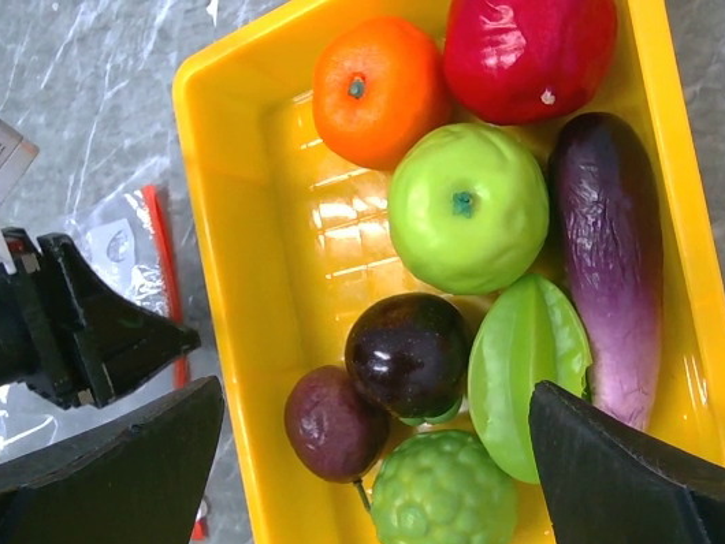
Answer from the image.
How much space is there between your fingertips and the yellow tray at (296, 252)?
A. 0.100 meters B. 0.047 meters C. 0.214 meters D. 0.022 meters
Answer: C. 0.214 meters
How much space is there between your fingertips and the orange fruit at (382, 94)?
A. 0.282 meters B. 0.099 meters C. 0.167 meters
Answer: C. 0.167 meters
